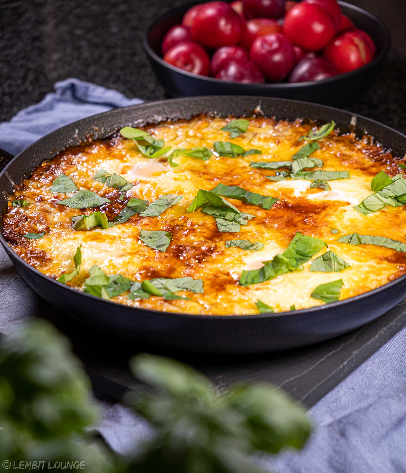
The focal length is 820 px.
What distance separates the green basil leaf located at column 244, row 196 from the camera? Roughly is fine. Answer: Around 20 in.
